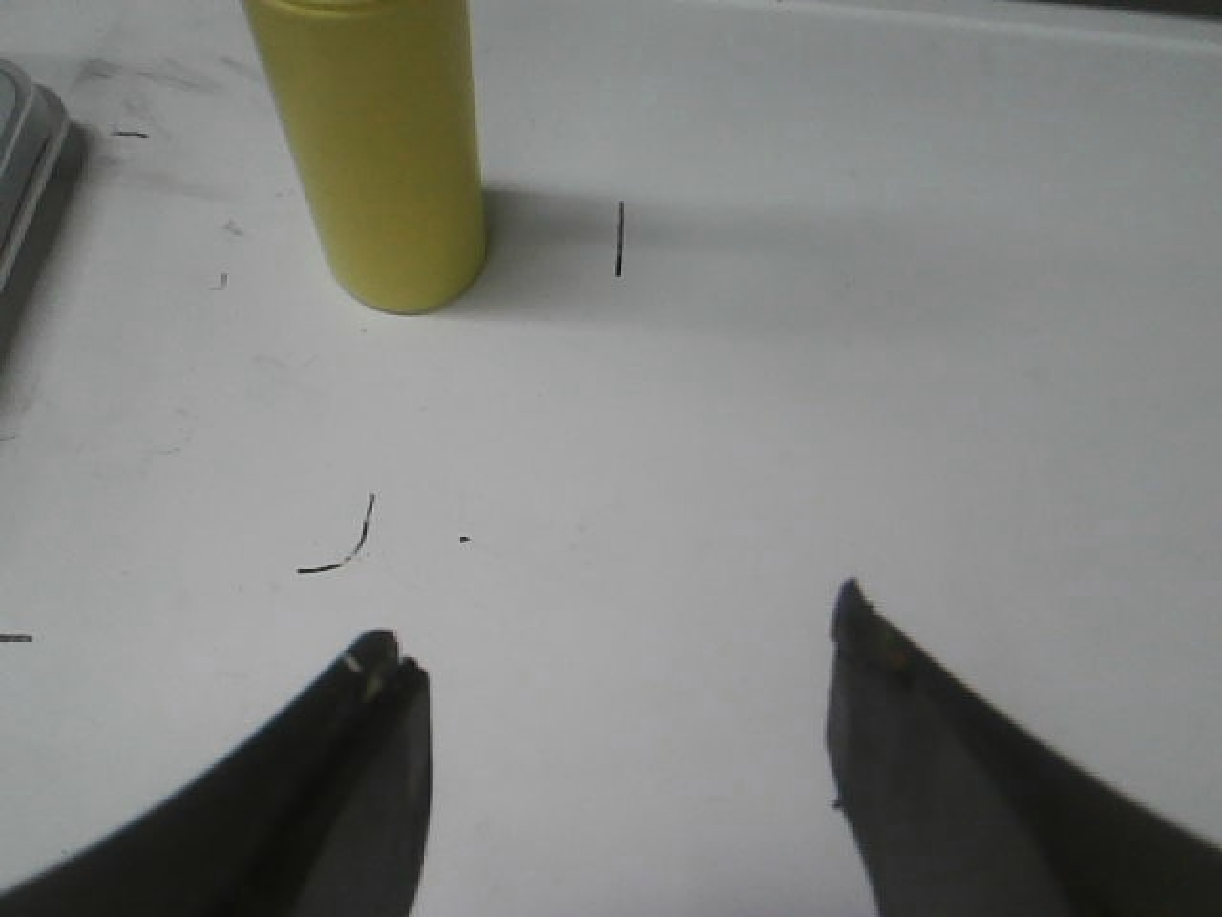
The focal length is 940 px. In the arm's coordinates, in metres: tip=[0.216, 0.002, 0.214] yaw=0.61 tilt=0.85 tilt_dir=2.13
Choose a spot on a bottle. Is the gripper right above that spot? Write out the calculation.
Bottle: pixel (367, 75)
Where the gripper would land: (598, 844)
Offset right in the image ≈ -0.065 m
Offset up in the image ≈ 0.187 m
Image right, in the arm's axes = (cos(yaw), sin(yaw)) = (cos(0.61), sin(0.61)) = (0.820, 0.573)
Image up, in the arm's axes = (-sin(yaw), cos(yaw)) = (-0.573, 0.820)
Move = offset right × image right + offset up × image up = -0.065 × (0.820, 0.573) + 0.187 × (-0.573, 0.820) = (-0.160, 0.116) m
Goal = tip + move = (0.216, 0.002) + (-0.160, 0.116) = (0.056, 0.118) m
Distance to move = √((-0.160)² + 0.116²) = 0.198 m
Lined up (within 0.02 m)? 0.198 ≥ 0.02, so no
